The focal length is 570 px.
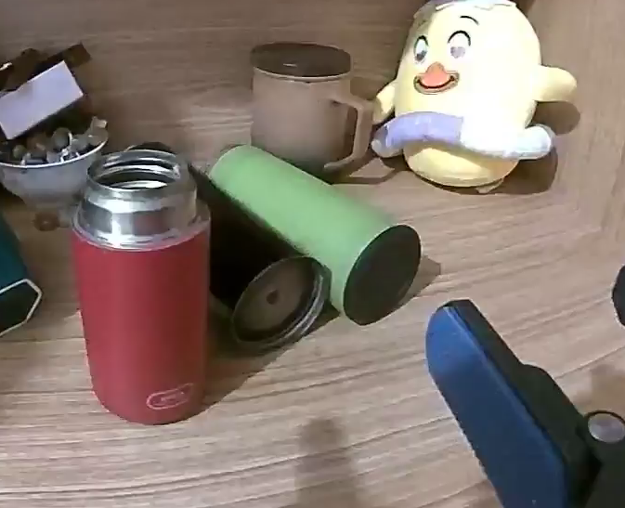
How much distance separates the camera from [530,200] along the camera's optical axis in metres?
0.528

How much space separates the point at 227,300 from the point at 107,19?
0.309 m

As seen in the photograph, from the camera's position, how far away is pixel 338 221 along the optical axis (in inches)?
13.66

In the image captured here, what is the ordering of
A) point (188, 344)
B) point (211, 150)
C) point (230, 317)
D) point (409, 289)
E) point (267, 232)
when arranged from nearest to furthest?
point (188, 344) → point (230, 317) → point (267, 232) → point (409, 289) → point (211, 150)

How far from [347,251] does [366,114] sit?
0.568 feet

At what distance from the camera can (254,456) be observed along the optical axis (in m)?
0.264

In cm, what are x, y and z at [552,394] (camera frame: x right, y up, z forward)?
(4.0, -2.4, 8.8)

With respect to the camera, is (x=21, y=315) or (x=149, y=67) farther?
(x=149, y=67)

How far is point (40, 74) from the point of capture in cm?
39.6

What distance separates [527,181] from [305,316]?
33.0 cm

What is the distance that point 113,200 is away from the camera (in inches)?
8.44

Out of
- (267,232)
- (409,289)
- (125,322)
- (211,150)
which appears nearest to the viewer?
(125,322)

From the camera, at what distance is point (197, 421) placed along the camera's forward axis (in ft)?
0.915

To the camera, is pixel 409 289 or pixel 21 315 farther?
pixel 409 289

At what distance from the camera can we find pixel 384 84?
593 millimetres

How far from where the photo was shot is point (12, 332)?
31.0 cm

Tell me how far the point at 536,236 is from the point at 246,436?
0.316 metres

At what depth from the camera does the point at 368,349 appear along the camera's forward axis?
0.340m

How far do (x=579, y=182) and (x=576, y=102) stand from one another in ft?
0.242

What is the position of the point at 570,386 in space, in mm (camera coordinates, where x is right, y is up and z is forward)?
(158, -85, 316)

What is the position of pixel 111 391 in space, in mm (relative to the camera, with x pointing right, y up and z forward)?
(-92, -69, 257)

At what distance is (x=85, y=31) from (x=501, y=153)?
379 millimetres

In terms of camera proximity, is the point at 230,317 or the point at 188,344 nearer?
the point at 188,344
